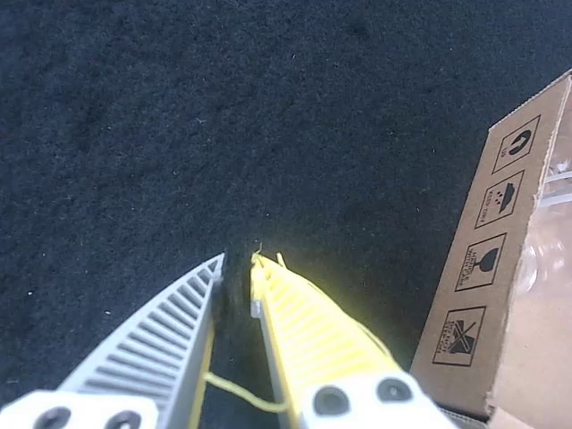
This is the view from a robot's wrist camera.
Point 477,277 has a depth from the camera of sixteen centimetres.
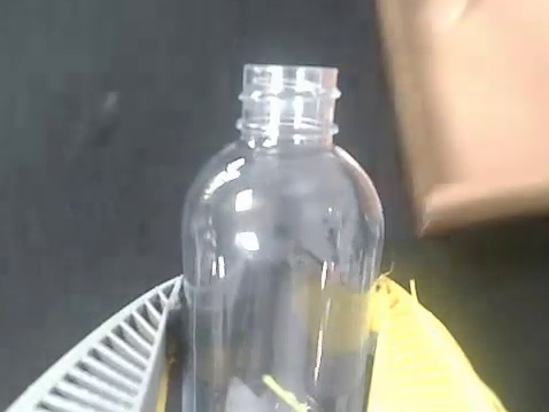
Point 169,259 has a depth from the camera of thirty-one centimetres.
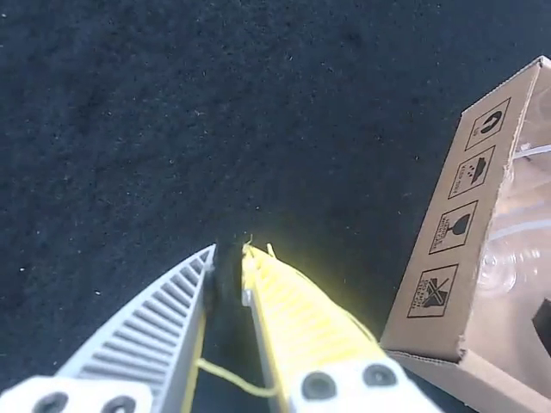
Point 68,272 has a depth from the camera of fifteen centimetres.
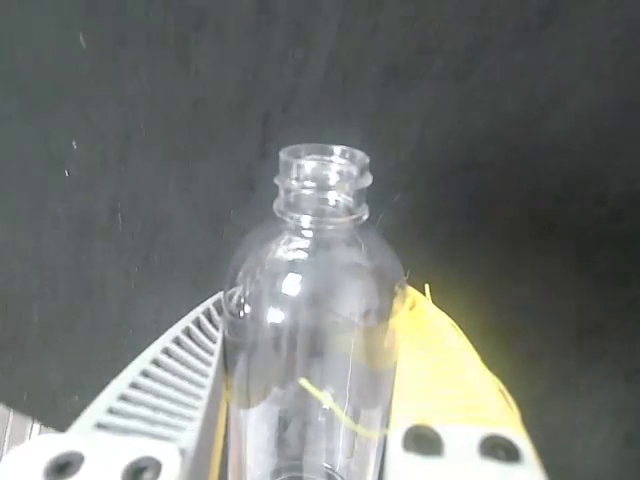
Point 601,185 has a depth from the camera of seventeen centimetres.
